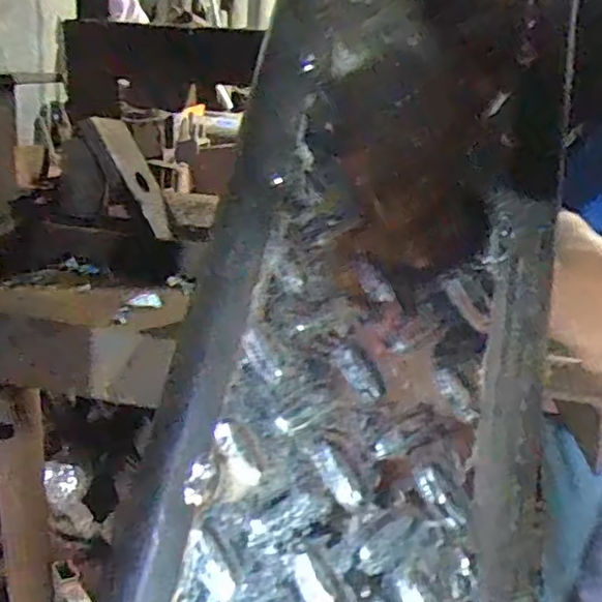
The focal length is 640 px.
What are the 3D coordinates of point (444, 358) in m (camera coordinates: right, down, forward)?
(0.055, 0.022, 0.246)

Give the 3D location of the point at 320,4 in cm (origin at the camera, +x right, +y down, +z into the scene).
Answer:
(0.9, -13.9, 30.2)

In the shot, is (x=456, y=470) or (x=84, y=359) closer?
(x=456, y=470)

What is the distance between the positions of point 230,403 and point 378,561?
0.248 ft

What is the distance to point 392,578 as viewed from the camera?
0.723 feet

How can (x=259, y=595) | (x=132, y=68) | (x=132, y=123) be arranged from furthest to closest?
(x=132, y=123) > (x=132, y=68) > (x=259, y=595)

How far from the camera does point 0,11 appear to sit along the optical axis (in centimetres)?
90.4

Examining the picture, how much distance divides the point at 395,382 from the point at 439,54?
15.5cm

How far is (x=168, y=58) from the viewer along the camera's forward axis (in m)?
0.628

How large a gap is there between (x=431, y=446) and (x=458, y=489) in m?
0.018

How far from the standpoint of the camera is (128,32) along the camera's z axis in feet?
1.936

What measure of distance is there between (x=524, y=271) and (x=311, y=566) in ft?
0.460

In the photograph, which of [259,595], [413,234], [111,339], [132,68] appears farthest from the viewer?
[132,68]

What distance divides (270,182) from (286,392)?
89 mm

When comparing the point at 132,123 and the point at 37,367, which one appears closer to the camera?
the point at 37,367

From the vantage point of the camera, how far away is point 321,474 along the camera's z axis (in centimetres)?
23.1

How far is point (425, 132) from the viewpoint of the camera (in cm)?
28.5

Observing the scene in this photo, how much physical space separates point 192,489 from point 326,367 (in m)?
0.065

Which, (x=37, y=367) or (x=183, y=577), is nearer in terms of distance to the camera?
(x=183, y=577)

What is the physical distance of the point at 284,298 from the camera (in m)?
0.253

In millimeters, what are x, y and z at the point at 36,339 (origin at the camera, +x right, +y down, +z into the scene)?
(-125, 18, 305)

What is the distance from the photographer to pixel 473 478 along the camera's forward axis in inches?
9.14

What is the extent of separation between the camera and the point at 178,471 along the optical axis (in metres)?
0.232
